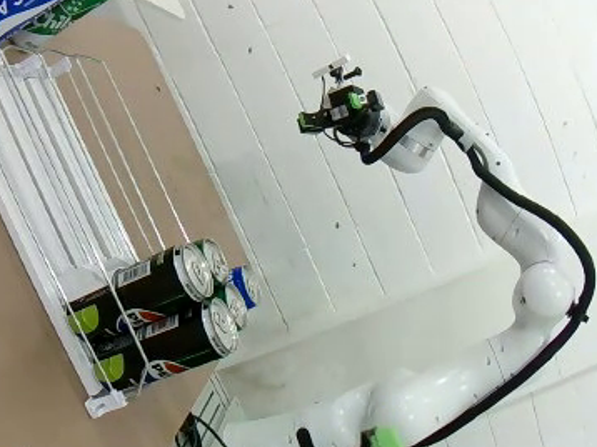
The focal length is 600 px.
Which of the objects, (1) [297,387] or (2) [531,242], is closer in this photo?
(2) [531,242]

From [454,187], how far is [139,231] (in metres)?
1.51

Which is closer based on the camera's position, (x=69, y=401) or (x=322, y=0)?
(x=69, y=401)

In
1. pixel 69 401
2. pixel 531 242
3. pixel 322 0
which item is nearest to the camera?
pixel 69 401

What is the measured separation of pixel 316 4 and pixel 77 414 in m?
1.74

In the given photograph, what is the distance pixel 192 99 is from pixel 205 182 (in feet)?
3.40

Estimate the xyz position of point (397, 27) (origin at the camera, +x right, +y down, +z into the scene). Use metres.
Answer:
(0.345, -0.659, 1.963)

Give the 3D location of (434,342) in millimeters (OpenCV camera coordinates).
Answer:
(521, 441, 2225)

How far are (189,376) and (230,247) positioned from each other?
40.1 cm

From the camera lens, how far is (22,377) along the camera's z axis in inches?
18.03

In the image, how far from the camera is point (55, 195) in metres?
0.61

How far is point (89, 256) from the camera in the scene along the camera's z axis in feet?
2.05

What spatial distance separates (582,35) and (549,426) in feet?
5.19

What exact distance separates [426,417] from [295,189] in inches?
49.75

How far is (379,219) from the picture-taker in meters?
2.13

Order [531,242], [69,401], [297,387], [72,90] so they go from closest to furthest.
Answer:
1. [69,401]
2. [72,90]
3. [531,242]
4. [297,387]

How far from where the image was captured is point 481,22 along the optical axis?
6.354 feet

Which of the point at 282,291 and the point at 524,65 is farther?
the point at 282,291

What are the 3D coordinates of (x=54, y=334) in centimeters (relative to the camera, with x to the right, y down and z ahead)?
(-22.6, 10.2, 52.4)

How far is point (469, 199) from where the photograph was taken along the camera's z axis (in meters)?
2.09

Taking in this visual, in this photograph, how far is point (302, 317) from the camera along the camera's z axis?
2262 millimetres

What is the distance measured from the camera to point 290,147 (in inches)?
82.58

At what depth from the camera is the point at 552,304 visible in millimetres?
953
